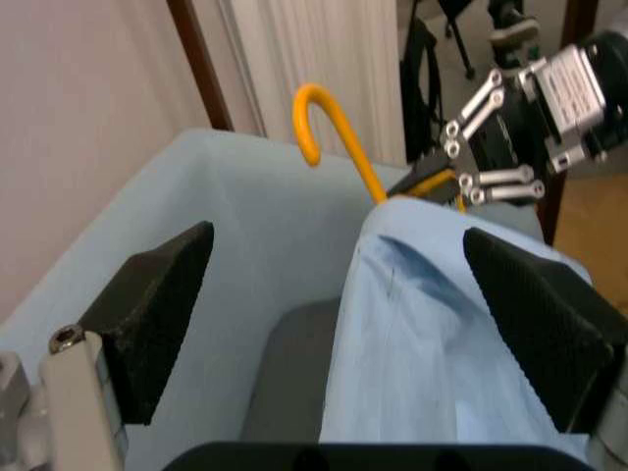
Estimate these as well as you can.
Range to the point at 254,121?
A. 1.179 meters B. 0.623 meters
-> A. 1.179 meters
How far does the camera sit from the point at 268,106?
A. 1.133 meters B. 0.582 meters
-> A. 1.133 meters
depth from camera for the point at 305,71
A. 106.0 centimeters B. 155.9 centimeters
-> A. 106.0 centimeters
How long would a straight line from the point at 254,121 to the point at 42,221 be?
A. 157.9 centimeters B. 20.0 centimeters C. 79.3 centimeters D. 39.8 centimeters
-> C. 79.3 centimeters
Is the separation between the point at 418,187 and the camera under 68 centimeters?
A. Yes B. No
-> A. Yes
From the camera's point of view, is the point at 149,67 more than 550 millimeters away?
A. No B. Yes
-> B. Yes
